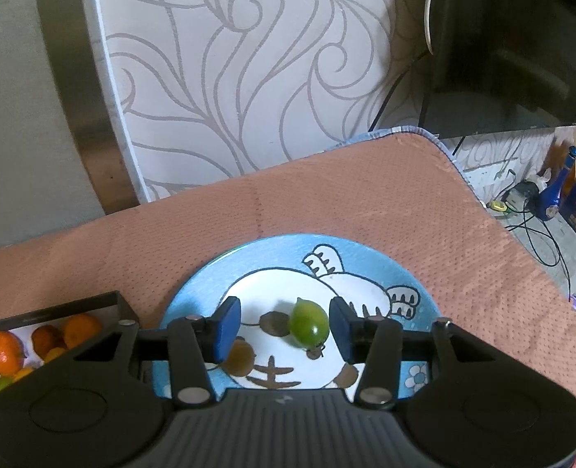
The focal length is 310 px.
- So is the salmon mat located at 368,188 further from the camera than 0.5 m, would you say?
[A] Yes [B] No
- B
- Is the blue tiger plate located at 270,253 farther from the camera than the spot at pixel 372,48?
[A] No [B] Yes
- A
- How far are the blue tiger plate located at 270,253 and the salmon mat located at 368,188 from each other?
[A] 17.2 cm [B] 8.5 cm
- A
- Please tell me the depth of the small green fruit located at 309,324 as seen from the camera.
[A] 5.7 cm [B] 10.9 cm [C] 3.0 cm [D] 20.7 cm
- D
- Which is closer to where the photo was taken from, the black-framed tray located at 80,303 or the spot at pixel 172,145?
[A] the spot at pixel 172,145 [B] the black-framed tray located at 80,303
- B
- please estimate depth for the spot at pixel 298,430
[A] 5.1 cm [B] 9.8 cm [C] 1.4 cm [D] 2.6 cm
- A
